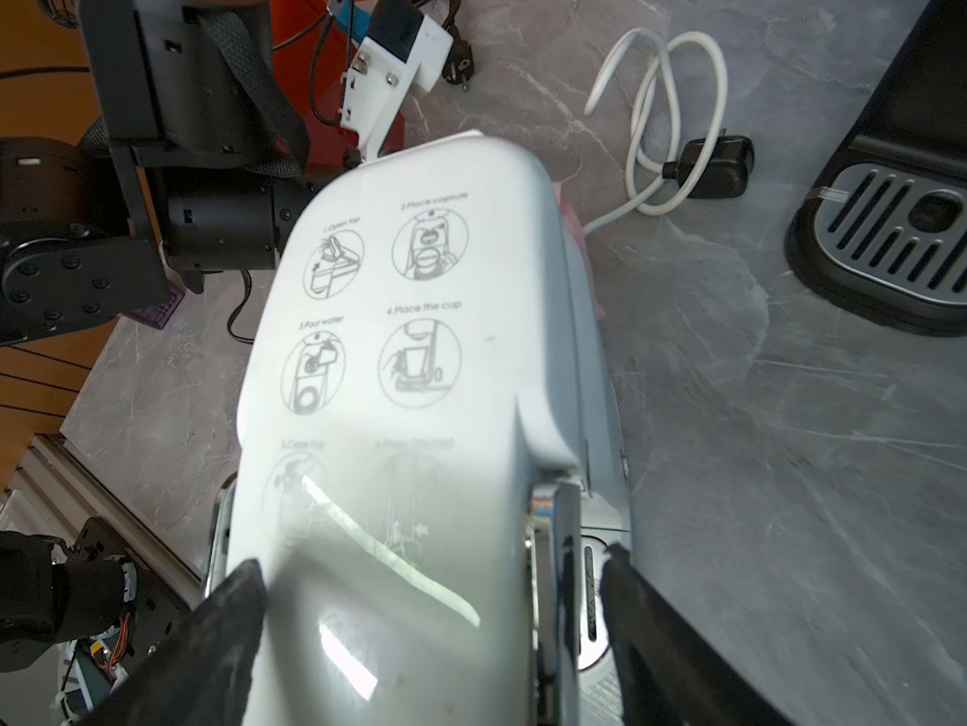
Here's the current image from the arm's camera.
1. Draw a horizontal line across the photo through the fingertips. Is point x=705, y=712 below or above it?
below
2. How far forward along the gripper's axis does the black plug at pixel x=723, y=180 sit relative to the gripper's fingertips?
~0.269 m
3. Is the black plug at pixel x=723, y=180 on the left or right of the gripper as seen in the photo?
right
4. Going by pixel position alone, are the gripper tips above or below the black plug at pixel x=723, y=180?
below
